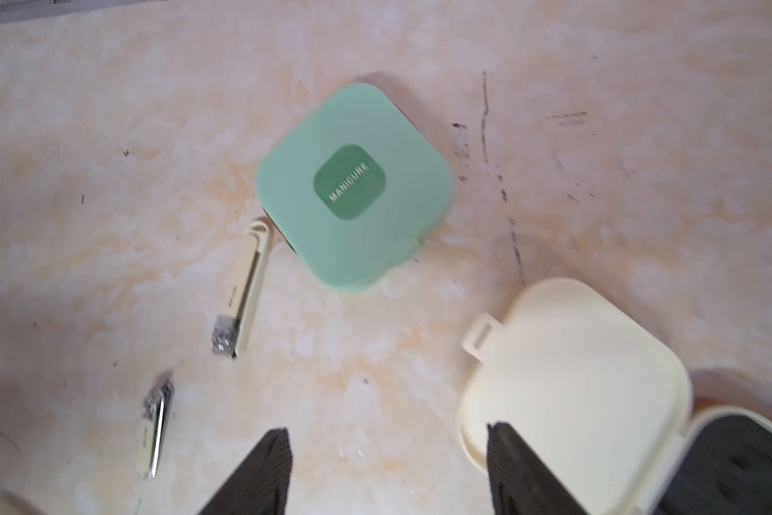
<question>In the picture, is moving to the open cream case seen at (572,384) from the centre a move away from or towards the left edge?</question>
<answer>away from</answer>
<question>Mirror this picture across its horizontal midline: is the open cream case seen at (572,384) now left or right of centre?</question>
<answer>right</answer>
